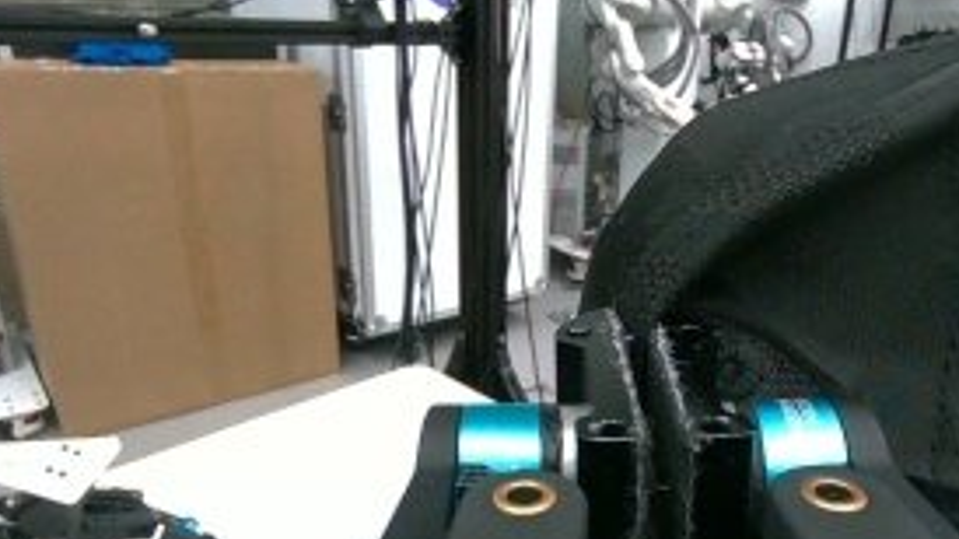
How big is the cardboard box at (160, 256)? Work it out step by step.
True size ≈ 92.6 cm
Opposite edges: (147, 66), (171, 416)
Apparent size = sqrt((171 - 147)^2 + (416 - 66)^2) = 351 px
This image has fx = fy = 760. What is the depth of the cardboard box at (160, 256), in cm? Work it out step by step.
Depth = focal length * true size / apparent size = 760 * 92.6 / 351 = 200.5 cm
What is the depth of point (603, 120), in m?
3.204
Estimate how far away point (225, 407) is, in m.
2.191
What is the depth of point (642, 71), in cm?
286.5
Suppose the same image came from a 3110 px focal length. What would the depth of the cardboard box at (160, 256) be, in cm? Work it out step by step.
Depth = focal length * true size / apparent size = 3110 * 92.6 / 351 = 820.5 cm
